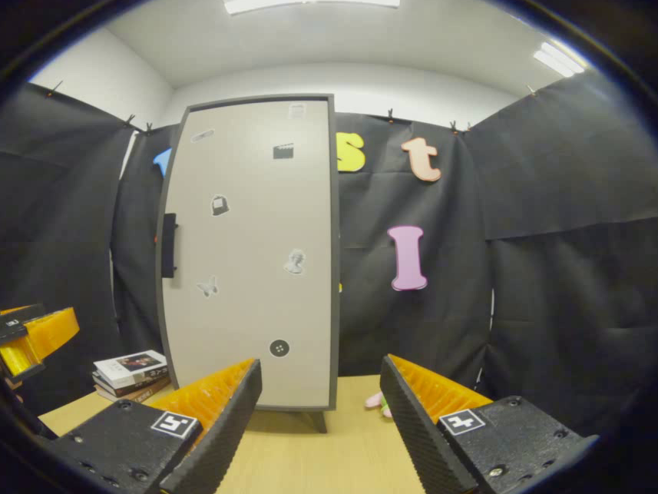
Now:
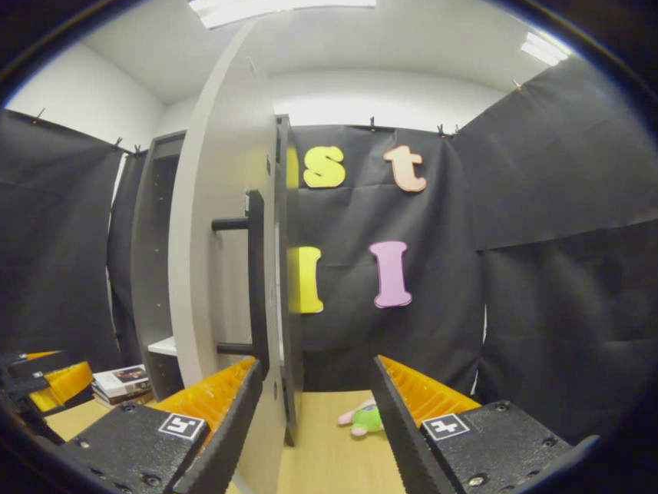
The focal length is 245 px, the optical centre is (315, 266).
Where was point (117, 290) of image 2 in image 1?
[123, 265]
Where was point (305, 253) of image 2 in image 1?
hidden
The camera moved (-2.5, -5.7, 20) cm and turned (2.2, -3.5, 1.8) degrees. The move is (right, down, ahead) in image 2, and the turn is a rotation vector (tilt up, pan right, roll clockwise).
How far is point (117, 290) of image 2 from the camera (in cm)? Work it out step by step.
Same point in image 1: (123, 265)
Lens distortion: too large to triangulate
Depth by eye ≈ 87.1 cm
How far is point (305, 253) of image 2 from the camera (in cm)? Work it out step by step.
Same point in image 1: hidden, so can't triangulate
Depth by eye ≈ 95.6 cm
